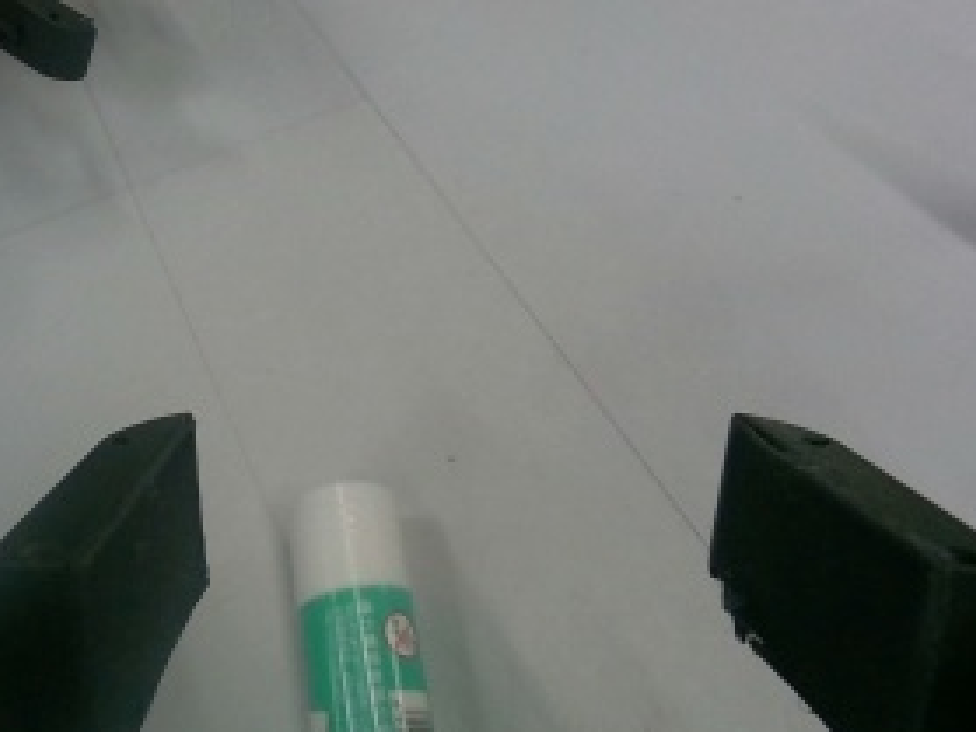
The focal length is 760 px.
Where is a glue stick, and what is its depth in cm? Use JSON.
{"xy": [362, 660], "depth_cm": 15.1}
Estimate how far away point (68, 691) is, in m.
0.07
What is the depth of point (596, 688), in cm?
16.9
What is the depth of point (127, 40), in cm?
30.8
